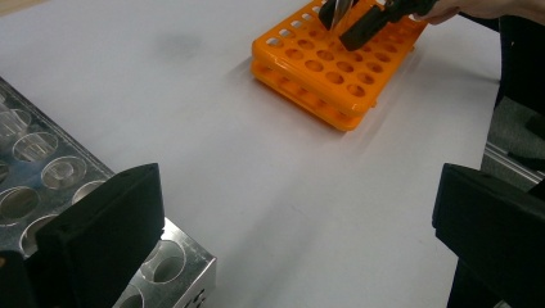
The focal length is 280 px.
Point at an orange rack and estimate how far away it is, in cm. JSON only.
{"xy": [332, 80], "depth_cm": 26.3}
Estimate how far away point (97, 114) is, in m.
0.247
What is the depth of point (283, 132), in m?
0.271
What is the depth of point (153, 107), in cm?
26.3
